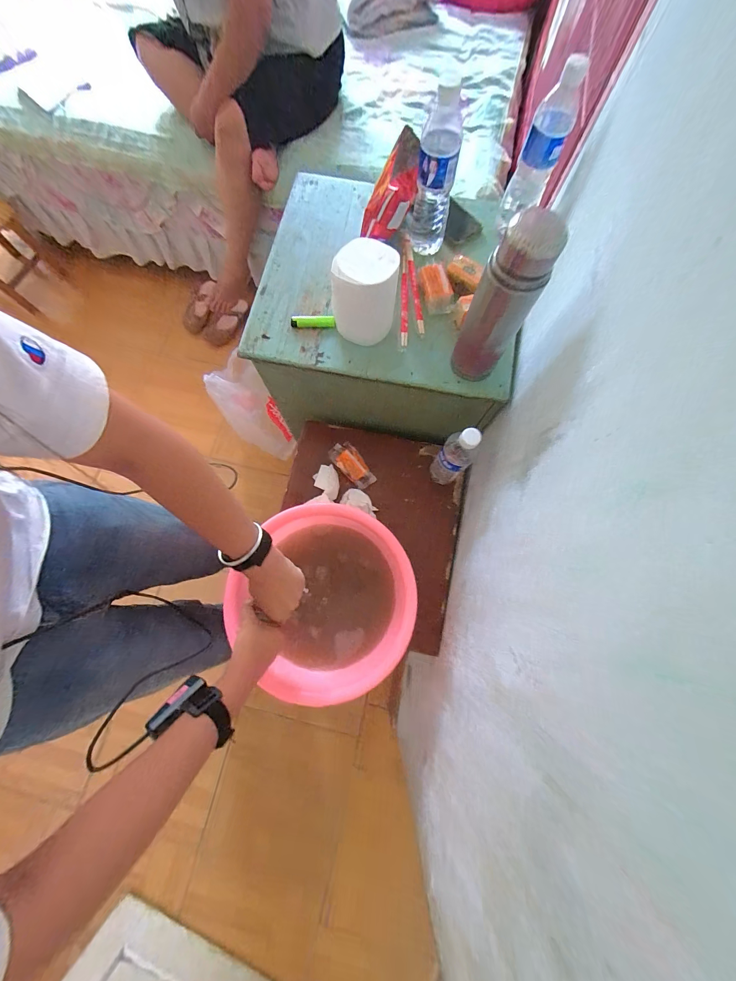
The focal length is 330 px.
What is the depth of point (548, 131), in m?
0.50
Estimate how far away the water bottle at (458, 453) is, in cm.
64.1
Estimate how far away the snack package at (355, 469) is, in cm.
74.1
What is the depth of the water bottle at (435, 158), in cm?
55.4
